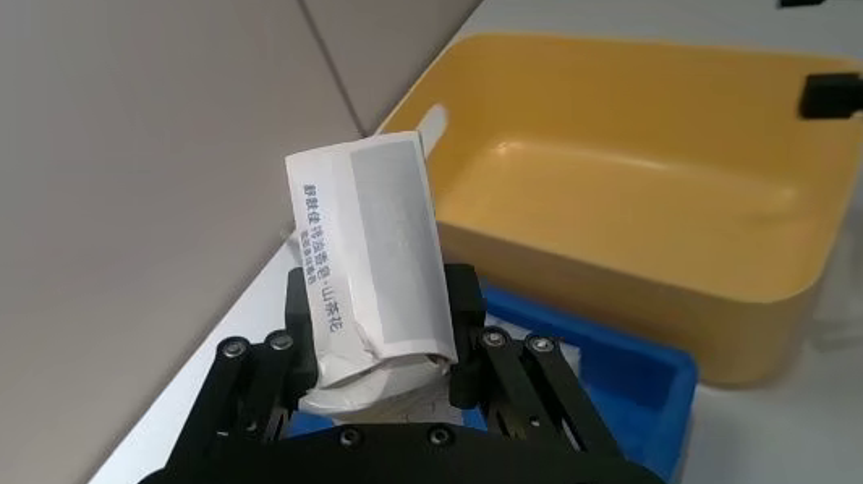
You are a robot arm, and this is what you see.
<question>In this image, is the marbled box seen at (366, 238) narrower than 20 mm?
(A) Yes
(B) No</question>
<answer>(B) No</answer>
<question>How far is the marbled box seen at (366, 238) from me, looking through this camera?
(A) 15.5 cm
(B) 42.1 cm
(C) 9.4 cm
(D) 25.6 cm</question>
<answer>(A) 15.5 cm</answer>
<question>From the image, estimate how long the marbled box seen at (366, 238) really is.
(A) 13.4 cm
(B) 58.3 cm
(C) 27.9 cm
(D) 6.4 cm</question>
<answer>(D) 6.4 cm</answer>
